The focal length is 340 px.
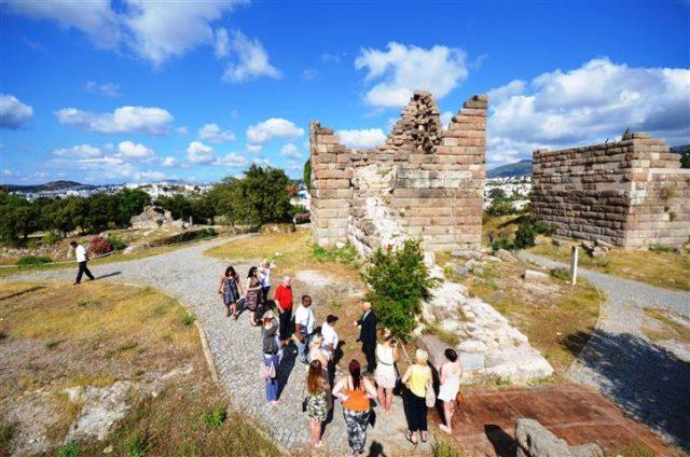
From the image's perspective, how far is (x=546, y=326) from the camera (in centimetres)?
970

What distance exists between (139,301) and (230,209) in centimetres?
4203

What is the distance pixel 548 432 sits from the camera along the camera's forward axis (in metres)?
4.78

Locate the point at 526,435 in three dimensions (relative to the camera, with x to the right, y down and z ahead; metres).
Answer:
(2.59, 2.95, 4.80)

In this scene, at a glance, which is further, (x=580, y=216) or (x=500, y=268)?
(x=580, y=216)

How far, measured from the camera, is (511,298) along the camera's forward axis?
447 inches

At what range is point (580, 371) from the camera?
7715 mm

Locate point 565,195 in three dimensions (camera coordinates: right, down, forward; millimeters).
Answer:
(13429, -2003, 20562)

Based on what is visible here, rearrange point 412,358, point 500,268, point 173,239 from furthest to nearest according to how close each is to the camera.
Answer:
point 173,239, point 500,268, point 412,358

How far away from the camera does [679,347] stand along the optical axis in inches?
349

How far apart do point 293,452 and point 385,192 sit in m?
11.2

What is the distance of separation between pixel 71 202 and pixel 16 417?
3005 inches

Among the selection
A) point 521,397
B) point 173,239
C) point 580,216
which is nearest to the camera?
point 521,397

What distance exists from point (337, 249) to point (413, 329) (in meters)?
8.14

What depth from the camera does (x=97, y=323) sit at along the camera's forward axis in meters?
10.4

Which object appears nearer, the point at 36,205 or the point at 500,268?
the point at 500,268

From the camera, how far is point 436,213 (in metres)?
15.3

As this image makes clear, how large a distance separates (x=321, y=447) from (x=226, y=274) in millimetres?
5964

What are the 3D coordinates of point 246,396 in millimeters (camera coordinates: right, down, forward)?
(-1994, 3389, 6824)

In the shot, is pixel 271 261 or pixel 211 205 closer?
pixel 271 261

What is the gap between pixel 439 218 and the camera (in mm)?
15383

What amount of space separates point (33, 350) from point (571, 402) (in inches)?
511

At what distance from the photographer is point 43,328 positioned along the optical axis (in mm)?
10281
